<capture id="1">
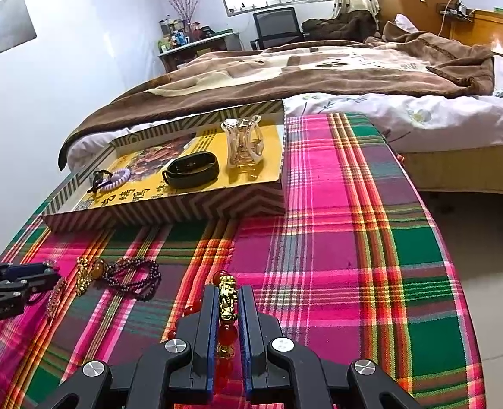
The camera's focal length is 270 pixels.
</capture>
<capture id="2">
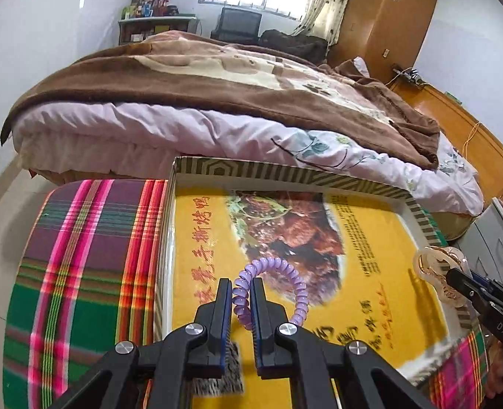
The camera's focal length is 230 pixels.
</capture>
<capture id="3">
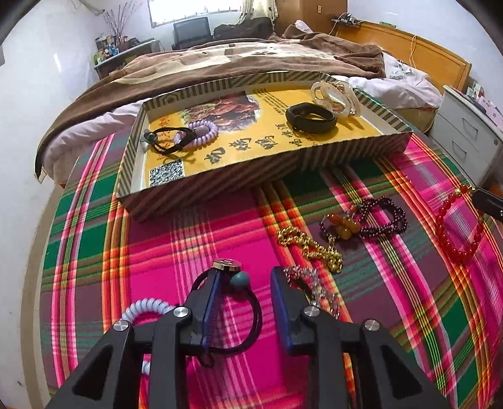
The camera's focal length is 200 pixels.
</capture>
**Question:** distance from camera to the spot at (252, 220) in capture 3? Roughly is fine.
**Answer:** Its depth is about 6 inches.

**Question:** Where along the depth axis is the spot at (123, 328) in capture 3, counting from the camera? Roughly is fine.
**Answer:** That's 2 inches.

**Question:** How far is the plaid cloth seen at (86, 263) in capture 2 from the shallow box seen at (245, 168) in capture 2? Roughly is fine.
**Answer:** I get 7 inches.

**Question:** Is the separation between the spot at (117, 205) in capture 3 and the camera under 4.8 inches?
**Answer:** no

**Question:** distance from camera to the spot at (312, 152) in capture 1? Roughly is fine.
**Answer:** Depth: 12 inches.

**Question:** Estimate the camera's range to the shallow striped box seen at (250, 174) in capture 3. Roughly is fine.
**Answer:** Somewhere near 6 inches.

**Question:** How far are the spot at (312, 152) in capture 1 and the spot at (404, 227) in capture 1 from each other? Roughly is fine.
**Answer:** Looks like 6 inches.

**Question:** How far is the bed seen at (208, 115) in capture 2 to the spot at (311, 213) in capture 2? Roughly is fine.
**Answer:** 13 inches or so.

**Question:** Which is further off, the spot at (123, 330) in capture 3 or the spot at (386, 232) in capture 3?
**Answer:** I think the spot at (386, 232) in capture 3.

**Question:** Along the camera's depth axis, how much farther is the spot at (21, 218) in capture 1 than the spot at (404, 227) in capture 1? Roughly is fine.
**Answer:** Just about 34 inches.

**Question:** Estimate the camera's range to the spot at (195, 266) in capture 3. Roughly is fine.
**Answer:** About 5 inches from the camera.

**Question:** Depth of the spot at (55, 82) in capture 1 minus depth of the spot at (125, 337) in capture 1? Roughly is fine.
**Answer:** By about 43 inches.

